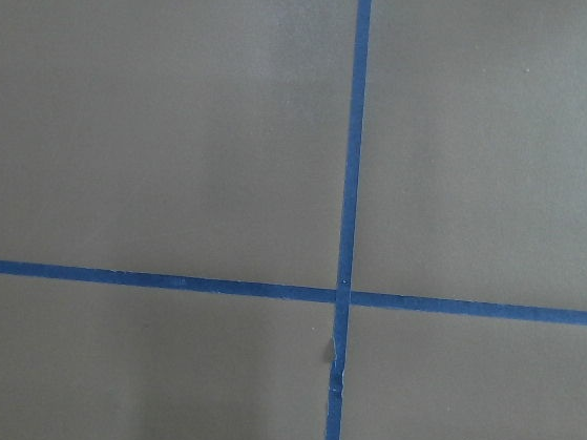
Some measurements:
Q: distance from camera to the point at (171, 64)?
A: roughly 37.1cm
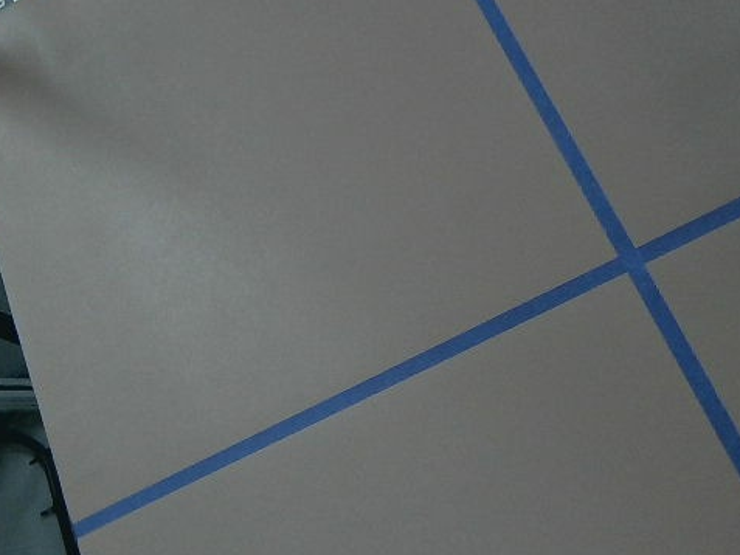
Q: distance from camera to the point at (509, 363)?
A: roughly 40.6cm
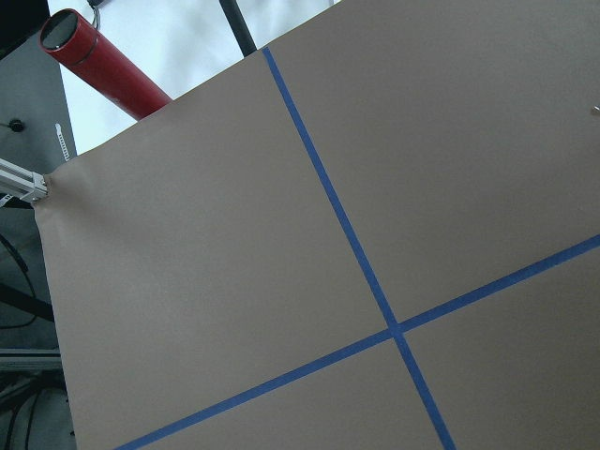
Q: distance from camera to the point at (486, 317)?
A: roughly 41.2cm
